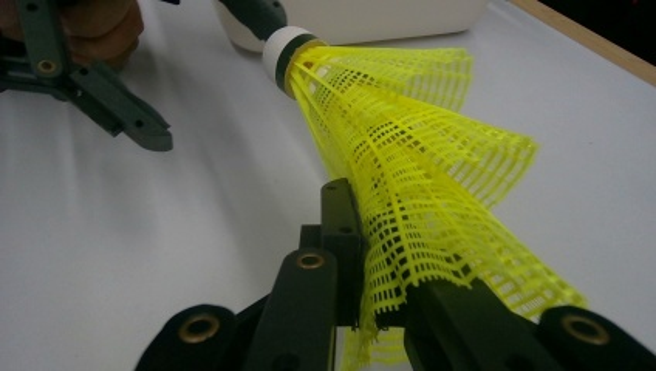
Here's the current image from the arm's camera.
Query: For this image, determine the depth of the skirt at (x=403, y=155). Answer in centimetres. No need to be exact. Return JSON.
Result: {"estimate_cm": 9}
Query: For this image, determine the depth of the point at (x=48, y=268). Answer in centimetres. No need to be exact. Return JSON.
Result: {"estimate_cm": 14}
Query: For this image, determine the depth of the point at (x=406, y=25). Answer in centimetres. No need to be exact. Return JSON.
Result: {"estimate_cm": 28}
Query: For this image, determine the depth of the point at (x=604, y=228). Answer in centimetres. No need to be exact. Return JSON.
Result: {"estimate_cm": 19}
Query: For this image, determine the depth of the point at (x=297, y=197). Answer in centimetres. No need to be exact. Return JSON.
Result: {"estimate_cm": 18}
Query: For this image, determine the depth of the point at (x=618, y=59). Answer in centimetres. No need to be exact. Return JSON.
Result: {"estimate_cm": 36}
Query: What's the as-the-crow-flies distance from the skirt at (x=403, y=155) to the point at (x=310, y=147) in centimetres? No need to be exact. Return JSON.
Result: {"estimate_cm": 12}
